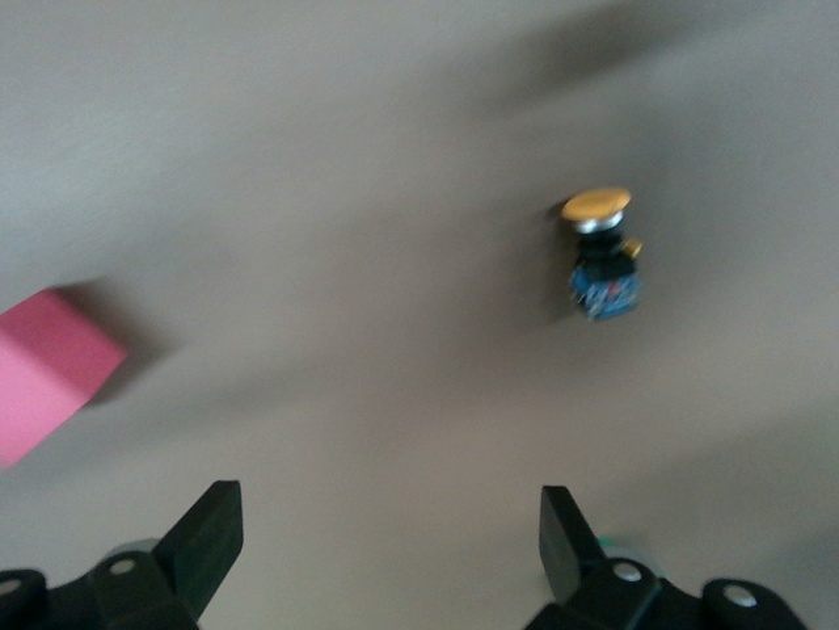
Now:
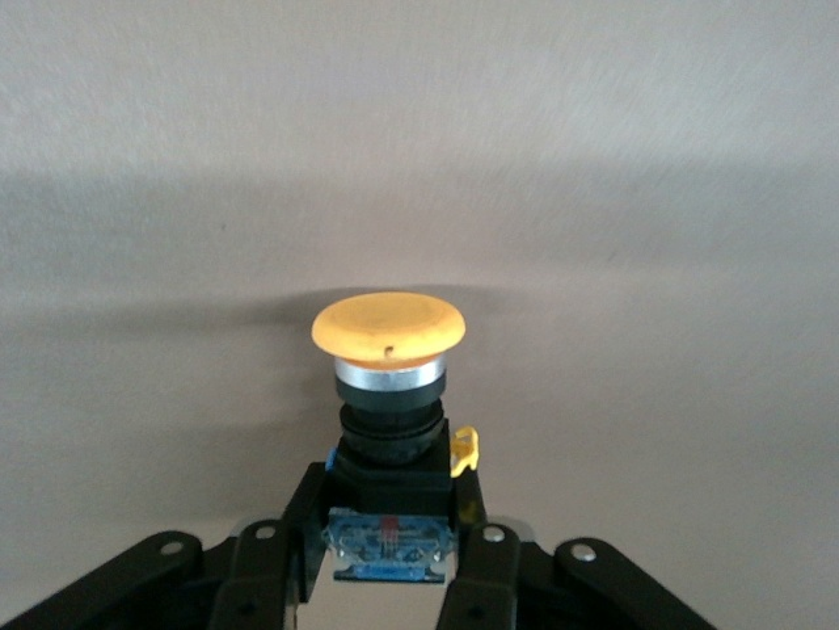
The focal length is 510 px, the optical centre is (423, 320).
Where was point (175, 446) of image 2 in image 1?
[507, 284]
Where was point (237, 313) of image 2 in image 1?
[527, 208]
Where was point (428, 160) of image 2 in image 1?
[600, 109]
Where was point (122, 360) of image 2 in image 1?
[479, 247]
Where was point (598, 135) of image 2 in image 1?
[673, 72]
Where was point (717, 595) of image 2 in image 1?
[776, 289]
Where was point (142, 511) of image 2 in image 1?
[495, 322]
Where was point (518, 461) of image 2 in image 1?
[664, 244]
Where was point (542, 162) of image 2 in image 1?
[650, 93]
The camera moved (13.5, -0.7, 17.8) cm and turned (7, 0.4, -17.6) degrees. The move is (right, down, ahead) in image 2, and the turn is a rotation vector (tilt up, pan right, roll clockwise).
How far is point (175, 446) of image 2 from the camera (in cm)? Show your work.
In image 1: (507, 284)
Lens distortion: small
Corrected for the turn = (507, 284) rotated by (-7, -0.4, 17.6) degrees = (501, 372)
Shift in x = 501 - 175 = 326 px
Pixels from centre = 501 - 423 = 78 px
Depth = (focal length * move right - pixels from centre * move ahead) / shift = (510 * 13.5 - 78 * 17.8) / 326 = (6885 - 1388.4) / 326 = 5496.6 / 326 = 16.9 cm
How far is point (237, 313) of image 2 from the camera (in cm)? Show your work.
In image 1: (527, 208)
Lens distortion: small
Corrected for the turn = (527, 208) rotated by (-7, -0.4, 17.6) degrees = (541, 306)
Shift in x = 541 - 237 = 304 px
Pixels from centre = 541 - 423 = 118 px
Depth = (focal length * move right - pixels from centre * move ahead) / shift = (510 * 13.5 - 118 * 17.8) / 304 = (6885 - 2100.4) / 304 = 4784.6 / 304 = 15.7 cm
